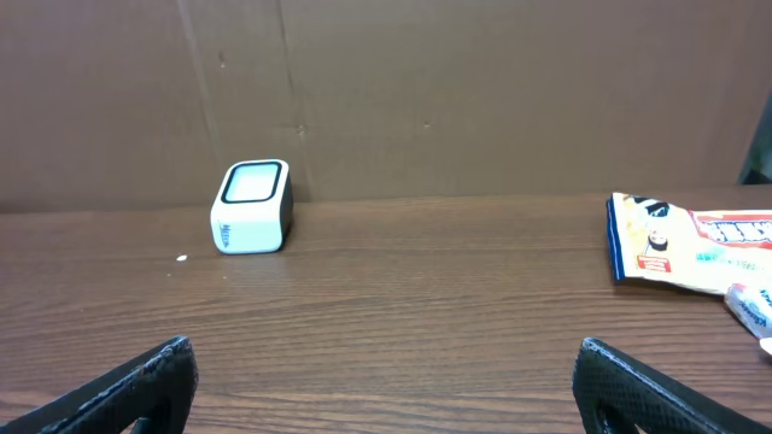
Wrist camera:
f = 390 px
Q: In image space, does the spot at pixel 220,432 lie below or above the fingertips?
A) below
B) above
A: A)
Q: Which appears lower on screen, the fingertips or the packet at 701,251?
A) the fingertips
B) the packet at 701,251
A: A)
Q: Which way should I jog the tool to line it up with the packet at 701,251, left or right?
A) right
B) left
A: A)
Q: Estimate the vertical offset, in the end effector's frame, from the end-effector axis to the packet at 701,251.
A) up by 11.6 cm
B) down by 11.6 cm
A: B)
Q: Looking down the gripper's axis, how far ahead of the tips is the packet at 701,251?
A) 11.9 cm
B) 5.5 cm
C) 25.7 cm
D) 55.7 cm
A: C)
